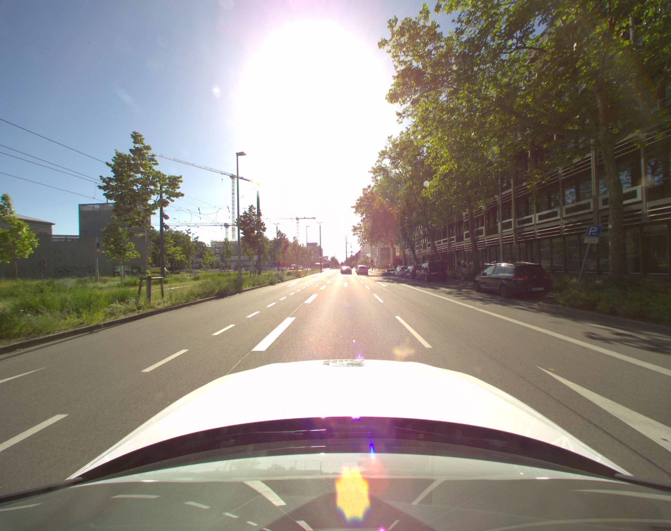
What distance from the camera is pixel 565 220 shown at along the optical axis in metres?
18.3

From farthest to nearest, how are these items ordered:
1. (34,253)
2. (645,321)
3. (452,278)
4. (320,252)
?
(320,252) → (34,253) → (452,278) → (645,321)

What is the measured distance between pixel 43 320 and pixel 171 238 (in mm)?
49897

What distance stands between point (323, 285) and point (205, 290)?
792 cm

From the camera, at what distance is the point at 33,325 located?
18.6ft

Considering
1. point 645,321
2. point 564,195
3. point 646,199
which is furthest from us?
point 564,195

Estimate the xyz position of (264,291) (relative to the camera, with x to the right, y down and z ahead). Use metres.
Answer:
(-4.35, 1.57, 14.49)

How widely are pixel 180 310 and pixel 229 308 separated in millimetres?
1491

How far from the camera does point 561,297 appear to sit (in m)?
8.99

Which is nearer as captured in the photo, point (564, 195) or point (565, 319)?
point (565, 319)

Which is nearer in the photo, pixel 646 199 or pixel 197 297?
pixel 197 297

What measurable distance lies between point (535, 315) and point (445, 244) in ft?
113

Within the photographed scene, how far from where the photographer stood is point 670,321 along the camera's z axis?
231 inches

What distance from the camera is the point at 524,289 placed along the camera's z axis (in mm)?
10698

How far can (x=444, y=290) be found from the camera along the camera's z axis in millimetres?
14547

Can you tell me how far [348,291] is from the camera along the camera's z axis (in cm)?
1425

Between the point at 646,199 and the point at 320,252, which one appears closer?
the point at 646,199

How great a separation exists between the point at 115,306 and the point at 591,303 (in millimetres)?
15199

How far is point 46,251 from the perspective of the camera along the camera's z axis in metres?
32.5

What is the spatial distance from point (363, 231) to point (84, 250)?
42.8 metres

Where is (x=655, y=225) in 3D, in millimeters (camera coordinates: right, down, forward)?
(18248, -2180, 14531)

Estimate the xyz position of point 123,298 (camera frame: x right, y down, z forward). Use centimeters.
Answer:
(-831, 131, 961)

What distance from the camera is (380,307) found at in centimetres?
878
